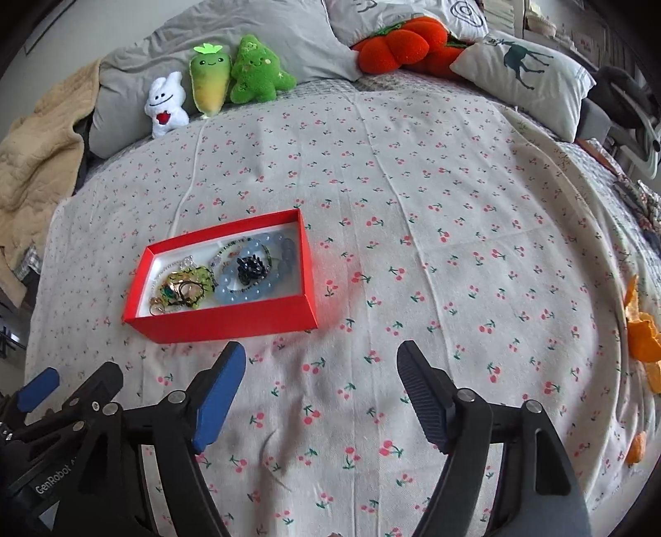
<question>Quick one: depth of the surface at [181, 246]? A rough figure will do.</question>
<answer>0.24 m</answer>
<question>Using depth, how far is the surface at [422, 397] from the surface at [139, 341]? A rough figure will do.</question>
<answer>0.28 m</answer>
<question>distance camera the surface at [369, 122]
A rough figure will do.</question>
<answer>0.37 m</answer>
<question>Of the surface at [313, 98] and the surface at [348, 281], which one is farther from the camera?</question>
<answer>The surface at [313, 98]</answer>
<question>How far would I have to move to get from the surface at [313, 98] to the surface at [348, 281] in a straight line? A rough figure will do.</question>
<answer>0.41 m</answer>
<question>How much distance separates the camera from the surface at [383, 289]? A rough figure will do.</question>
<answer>0.23 m</answer>
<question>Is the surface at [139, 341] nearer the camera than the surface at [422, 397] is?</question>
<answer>No</answer>
